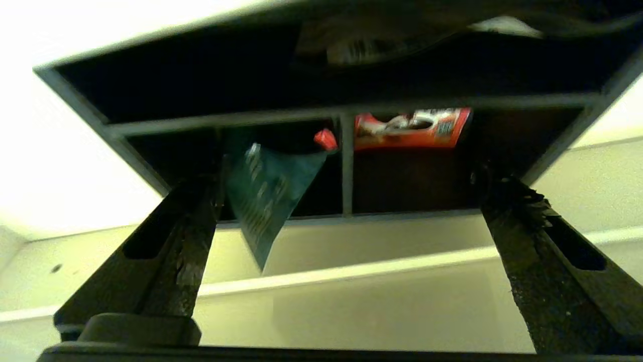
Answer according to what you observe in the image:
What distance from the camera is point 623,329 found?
62 mm

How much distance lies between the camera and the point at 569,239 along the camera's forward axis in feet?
0.289

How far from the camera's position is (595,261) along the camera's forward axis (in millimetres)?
81

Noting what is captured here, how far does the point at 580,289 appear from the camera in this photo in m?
0.072

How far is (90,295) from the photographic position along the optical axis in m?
0.064

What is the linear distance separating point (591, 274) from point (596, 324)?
0.014 meters

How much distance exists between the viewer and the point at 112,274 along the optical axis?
0.070 meters

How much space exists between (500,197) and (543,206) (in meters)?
0.013

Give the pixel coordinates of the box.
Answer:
[346, 113]

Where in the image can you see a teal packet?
(264,196)

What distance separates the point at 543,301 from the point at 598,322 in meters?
0.017

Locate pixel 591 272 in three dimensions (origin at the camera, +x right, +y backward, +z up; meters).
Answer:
(0.064, -0.076, -0.022)

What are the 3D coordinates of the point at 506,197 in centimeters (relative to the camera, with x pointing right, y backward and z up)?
(6.0, -10.5, -0.5)

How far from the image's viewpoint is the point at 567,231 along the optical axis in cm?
8.9

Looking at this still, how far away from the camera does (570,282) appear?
0.246 feet

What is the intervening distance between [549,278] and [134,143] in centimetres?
13.3
